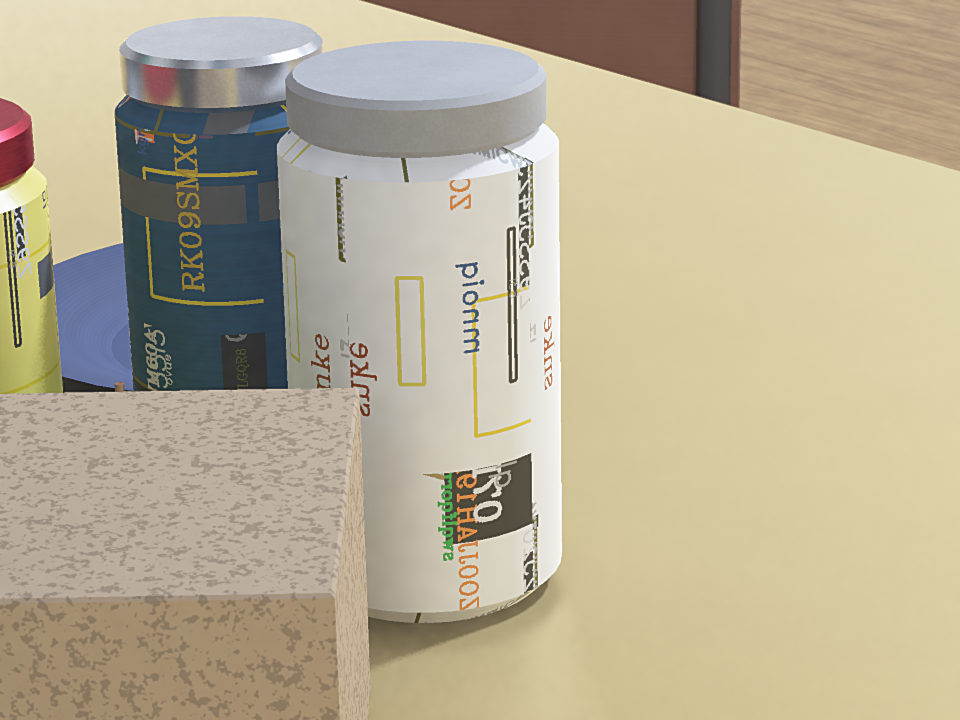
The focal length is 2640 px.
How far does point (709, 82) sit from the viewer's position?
208.9 centimetres

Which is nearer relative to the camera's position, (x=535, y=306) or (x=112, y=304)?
(x=535, y=306)

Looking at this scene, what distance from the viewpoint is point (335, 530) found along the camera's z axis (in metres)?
0.569

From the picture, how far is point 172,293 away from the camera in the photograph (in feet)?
2.465

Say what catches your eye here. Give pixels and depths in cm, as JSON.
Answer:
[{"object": "jar", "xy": [432, 309], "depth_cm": 68.0}]

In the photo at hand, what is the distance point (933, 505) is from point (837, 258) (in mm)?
237

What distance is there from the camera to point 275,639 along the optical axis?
0.543 m

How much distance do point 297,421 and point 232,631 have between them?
0.097 meters

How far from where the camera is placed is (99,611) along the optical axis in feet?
1.773

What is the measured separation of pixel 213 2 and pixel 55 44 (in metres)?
0.118

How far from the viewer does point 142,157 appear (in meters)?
0.742

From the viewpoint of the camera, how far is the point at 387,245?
674mm

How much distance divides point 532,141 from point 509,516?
10.1 centimetres

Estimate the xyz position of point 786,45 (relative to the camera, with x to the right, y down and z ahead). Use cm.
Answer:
(61.8, -63.4, 532.2)

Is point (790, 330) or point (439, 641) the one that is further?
point (790, 330)

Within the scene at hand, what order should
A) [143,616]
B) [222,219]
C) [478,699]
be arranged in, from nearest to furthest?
[143,616] → [478,699] → [222,219]

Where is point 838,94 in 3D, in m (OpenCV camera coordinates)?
(0.673, -0.498, 4.950)

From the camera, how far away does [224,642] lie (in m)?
0.543
